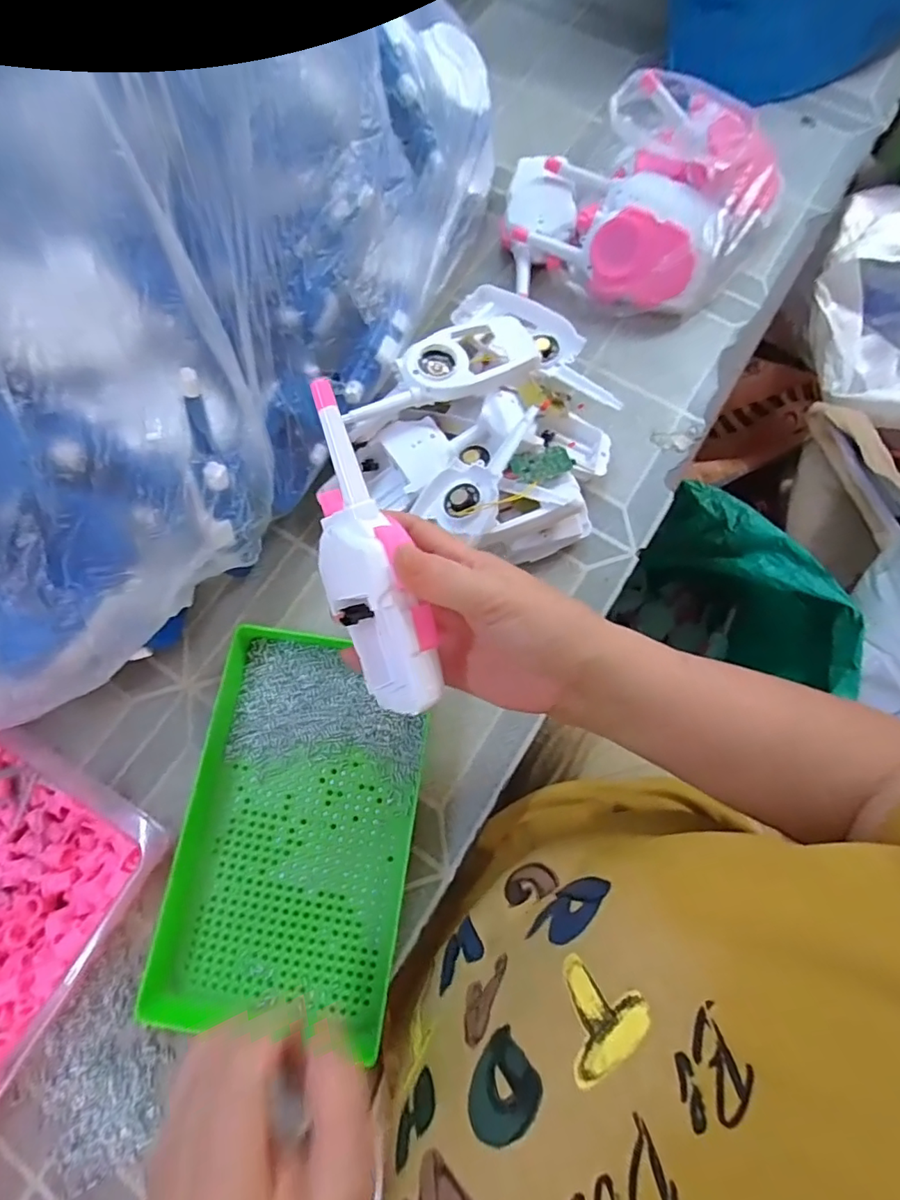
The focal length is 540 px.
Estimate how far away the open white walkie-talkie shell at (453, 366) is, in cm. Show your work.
Endpoints: (345, 414), (539, 365)
Actual span: about 15.3 cm
Span in pixels = sqrt((539 - 345)^2 + (414 - 365)^2) = 200 px
Depth = focal length * actual span / span in pixels = 540 * 15.3 / 200 = 41.3 cm
